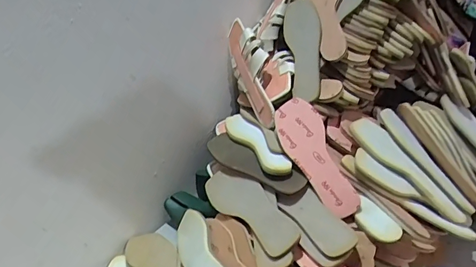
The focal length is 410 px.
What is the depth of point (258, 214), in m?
0.70
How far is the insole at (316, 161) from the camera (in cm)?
72.8
